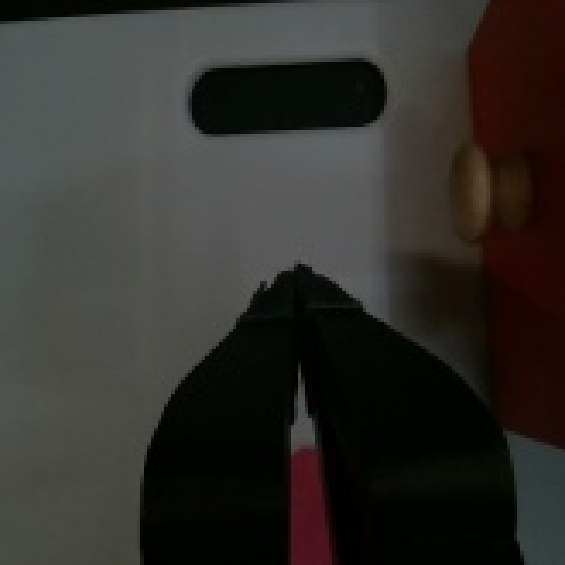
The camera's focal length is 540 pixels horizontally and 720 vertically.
Q1. In this photo, does the spot at <354, 210> lie less than 100 mm from the point the shot was taken from? Yes or no?
A1. no

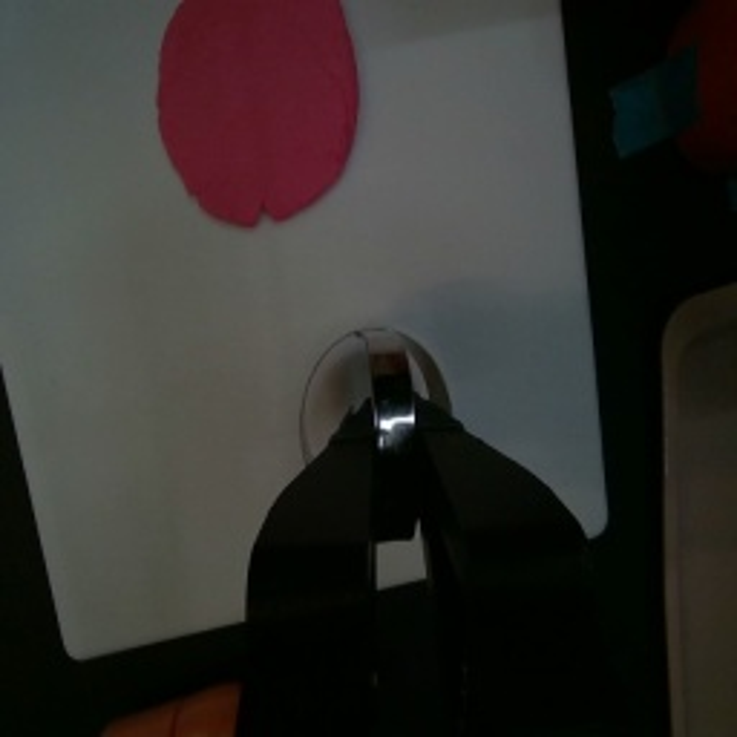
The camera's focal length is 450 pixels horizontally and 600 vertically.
Q2. In this photo, does the spot at <441, 84> lie less than 300 mm from the point the shot was taken from? Yes or no?
A2. yes

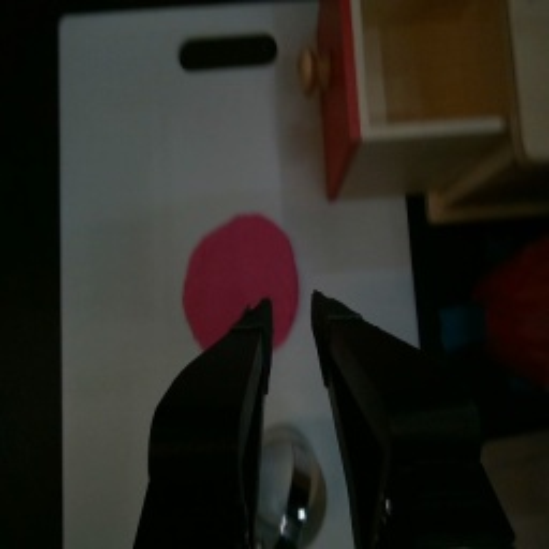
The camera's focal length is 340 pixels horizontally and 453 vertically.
Q3. In this photo, does the spot at <342, 183> lie less than 390 mm from the point the shot was taken from? Yes or no?
A3. yes

